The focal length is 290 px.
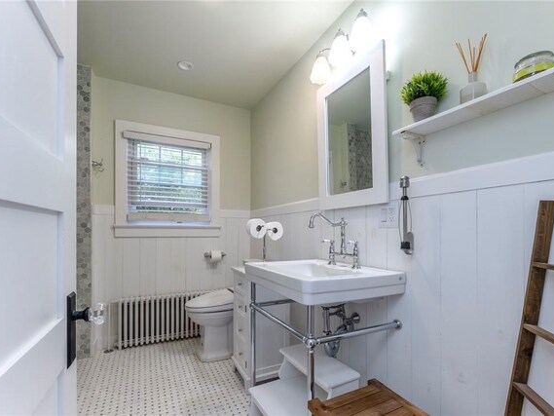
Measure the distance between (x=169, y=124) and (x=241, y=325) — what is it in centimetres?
211

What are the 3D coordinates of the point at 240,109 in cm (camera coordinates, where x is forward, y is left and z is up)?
(336, 42, 114)

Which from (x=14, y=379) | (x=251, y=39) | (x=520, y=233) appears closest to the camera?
(x=14, y=379)

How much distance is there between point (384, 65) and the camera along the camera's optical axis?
1487 millimetres

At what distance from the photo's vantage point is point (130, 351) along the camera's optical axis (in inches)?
103

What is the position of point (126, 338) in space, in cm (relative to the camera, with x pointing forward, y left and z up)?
(266, 137, -119)

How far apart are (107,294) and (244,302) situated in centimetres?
143

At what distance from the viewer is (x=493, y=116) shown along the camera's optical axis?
1.05m

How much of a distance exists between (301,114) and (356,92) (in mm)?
708

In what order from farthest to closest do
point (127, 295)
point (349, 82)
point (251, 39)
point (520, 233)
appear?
point (127, 295)
point (251, 39)
point (349, 82)
point (520, 233)

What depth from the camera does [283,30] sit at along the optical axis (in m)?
2.07

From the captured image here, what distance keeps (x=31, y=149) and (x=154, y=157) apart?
2621mm

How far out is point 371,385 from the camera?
130 centimetres

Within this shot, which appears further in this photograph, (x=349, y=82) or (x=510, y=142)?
(x=349, y=82)

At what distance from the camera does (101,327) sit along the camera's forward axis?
8.88 feet

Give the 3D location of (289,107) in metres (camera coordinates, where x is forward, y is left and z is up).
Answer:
(2.54, -0.12, 0.89)

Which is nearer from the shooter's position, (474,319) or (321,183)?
(474,319)

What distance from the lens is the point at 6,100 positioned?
1.39 feet

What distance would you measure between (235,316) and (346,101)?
1789 mm

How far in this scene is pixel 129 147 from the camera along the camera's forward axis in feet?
9.33

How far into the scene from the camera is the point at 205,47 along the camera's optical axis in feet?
7.47

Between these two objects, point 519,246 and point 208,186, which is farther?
point 208,186

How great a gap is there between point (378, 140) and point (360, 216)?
0.45 meters
